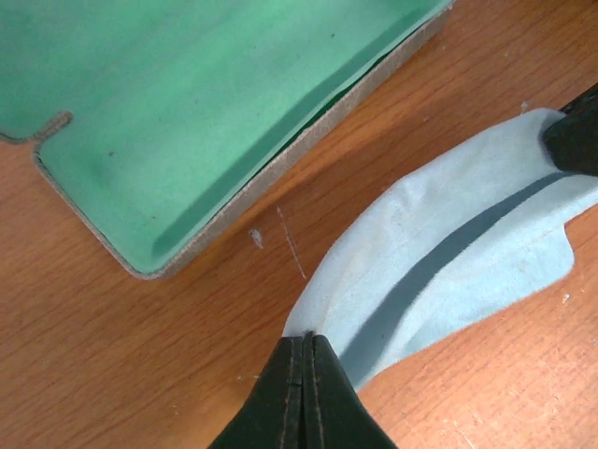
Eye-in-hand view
Operator: Please tell me the depth of the spot at pixel (390, 37) as seen from the camera. (Unit: cm) Answer in a sentence.
Robot: It's roughly 15.4 cm from the lens.
Operator: depth of the light-blue cloth @ (448, 253)
(Unit: cm) Tell me briefly.
Robot: 12.4 cm from the camera.
Operator: Tell me the distance from the viewpoint to the spot at pixel (498, 196). (Unit: cm) Tell me briefly.
Robot: 12.1 cm or so.
Operator: Report the depth value at the open case @ (187, 112). (Unit: cm) Answer in a sentence.
Robot: That's 14.6 cm.
